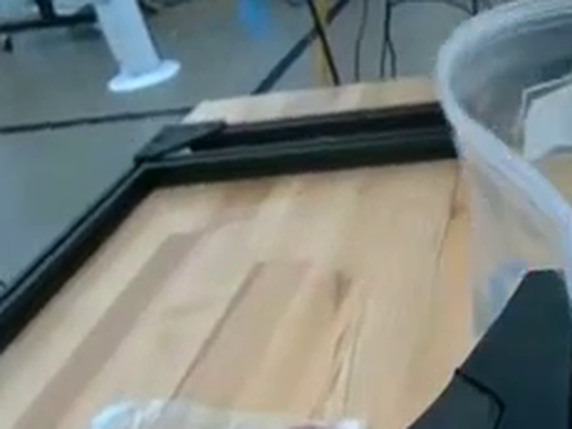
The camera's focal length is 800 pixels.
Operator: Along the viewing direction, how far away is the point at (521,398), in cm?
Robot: It's about 6.7 cm away.
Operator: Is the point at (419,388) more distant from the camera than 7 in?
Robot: Yes.
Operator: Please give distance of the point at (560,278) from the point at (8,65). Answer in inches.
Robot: I get 188.4 in.
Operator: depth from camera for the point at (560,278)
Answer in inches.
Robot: Roughly 3.9 in from the viewpoint.
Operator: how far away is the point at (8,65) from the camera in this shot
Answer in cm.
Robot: Maybe 460.2 cm.
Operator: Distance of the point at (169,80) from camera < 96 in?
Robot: No.
